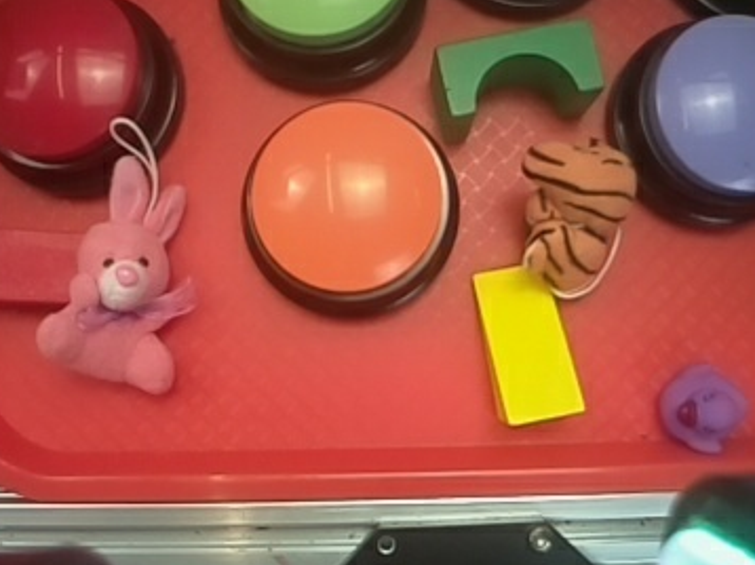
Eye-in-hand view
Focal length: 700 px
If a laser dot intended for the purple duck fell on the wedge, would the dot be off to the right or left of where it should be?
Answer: left
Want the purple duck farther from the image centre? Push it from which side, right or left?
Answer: left
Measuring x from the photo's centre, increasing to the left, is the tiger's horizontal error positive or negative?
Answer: negative
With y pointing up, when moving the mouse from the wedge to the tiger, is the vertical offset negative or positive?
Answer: positive
